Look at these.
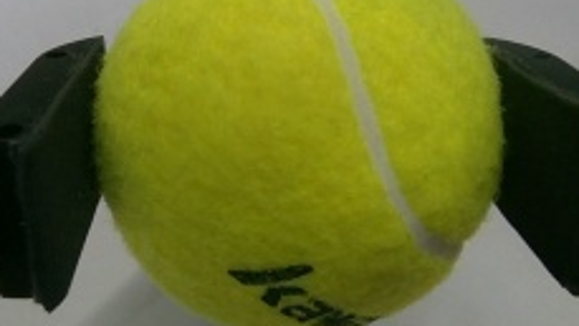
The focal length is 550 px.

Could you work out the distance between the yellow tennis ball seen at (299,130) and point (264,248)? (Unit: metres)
0.014 m.
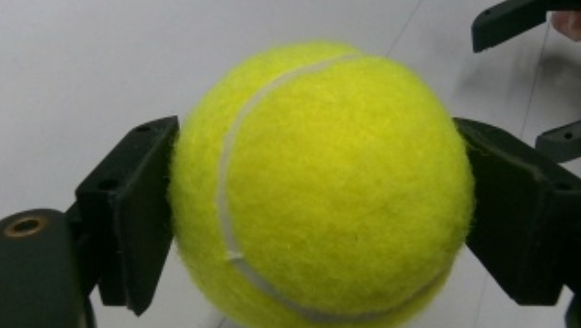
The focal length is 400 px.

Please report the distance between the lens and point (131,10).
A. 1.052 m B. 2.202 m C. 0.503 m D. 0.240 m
D. 0.240 m
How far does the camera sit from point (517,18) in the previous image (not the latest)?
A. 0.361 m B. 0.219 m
B. 0.219 m
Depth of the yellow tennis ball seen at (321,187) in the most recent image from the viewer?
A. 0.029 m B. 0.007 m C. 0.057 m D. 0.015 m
C. 0.057 m
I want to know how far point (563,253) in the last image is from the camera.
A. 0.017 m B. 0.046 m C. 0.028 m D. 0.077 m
D. 0.077 m
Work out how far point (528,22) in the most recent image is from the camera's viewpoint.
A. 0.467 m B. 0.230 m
B. 0.230 m
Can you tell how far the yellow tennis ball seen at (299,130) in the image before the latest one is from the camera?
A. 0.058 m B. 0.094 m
A. 0.058 m
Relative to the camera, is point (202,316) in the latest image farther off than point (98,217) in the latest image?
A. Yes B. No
A. Yes
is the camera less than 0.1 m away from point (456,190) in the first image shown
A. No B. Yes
B. Yes
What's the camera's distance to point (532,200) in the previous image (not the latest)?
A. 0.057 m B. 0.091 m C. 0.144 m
B. 0.091 m
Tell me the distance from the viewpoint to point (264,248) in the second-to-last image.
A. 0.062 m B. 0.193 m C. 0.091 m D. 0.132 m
A. 0.062 m
